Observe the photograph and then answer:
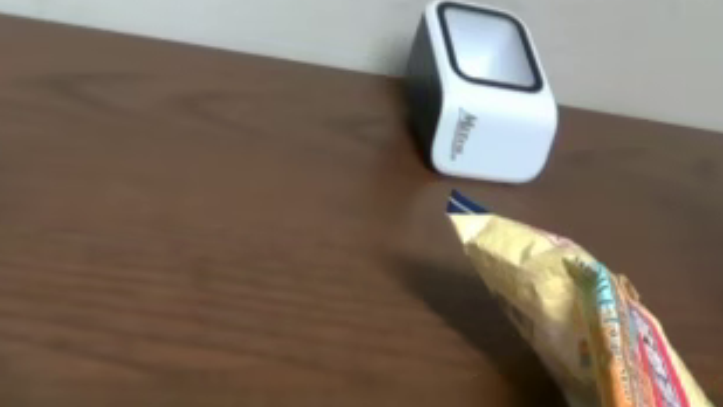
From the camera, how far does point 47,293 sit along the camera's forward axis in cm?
33.8

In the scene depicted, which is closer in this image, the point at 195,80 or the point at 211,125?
the point at 211,125

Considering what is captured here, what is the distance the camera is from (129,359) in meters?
0.320

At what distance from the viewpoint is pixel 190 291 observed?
364 mm

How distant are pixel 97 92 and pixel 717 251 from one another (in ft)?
1.459

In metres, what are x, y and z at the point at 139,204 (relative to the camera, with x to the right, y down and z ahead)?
(-0.120, 0.001, 0.409)

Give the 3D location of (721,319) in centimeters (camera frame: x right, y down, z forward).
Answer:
(22.4, 7.2, 47.4)

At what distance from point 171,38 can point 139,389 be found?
354 mm

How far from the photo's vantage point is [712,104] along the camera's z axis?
72.8cm

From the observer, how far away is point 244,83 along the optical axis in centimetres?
56.4

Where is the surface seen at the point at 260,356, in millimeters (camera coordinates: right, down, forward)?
(-45, 69, 342)

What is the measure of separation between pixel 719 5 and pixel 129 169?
52.9cm

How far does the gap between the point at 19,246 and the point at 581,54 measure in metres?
0.497

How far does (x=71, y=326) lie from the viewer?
0.326 metres

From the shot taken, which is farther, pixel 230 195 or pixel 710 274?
pixel 710 274

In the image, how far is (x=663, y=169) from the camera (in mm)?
641

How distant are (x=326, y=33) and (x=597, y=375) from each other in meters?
0.406

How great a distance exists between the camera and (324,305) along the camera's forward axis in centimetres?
38.2

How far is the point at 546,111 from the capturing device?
0.515 meters

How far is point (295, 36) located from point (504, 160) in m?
0.202

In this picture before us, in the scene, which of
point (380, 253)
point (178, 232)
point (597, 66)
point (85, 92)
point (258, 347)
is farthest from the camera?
point (597, 66)

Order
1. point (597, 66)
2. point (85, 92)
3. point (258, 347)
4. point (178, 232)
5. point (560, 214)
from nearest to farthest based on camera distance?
point (258, 347)
point (178, 232)
point (85, 92)
point (560, 214)
point (597, 66)
